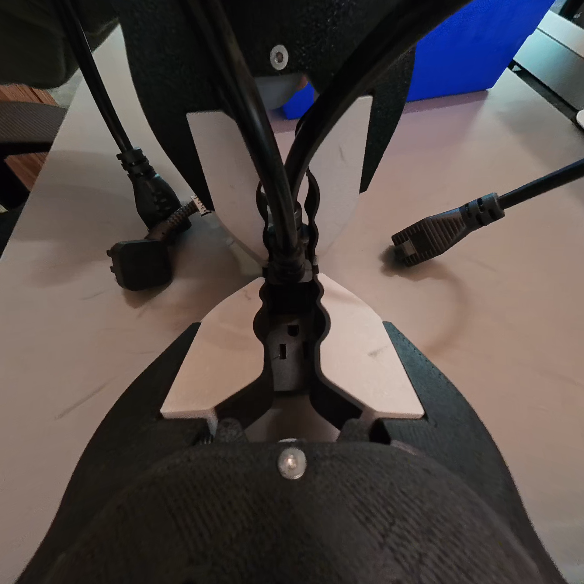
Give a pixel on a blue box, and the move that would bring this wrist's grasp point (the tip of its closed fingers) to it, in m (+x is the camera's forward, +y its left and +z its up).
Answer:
(474, 47), offset (0.114, -0.192, 0.250)

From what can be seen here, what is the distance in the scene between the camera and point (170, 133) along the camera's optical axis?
9.1cm

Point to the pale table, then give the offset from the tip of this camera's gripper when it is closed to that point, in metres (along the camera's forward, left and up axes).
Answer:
(474, 316), offset (0.030, -0.129, -0.025)

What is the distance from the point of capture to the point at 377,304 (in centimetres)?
18.1

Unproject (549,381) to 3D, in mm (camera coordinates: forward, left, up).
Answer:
(154, -162, -56)

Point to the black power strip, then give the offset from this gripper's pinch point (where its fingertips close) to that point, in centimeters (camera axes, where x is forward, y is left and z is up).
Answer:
[289, 354], offset (-0.5, 0.2, -4.3)

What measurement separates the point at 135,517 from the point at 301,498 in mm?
29

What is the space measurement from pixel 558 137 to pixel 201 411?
420mm

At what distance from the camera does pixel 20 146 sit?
0.310 m

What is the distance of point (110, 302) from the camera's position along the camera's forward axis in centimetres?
18.5

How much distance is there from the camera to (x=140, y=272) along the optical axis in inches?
6.76

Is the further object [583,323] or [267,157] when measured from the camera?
[583,323]

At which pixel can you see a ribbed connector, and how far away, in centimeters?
(442, 234), 16.7 centimeters

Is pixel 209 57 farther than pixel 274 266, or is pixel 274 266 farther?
pixel 274 266

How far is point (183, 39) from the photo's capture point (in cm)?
7.3

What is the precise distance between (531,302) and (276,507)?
225 millimetres

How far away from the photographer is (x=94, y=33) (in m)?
0.129

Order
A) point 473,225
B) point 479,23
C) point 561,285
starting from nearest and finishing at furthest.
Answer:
1. point 473,225
2. point 561,285
3. point 479,23

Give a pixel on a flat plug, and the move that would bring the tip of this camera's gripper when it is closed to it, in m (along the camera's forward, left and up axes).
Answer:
(142, 265), offset (0.028, 0.105, 0.011)

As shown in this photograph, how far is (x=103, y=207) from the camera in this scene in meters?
0.230

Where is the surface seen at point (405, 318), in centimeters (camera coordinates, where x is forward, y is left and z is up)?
(17.5, -8.1, -1.9)
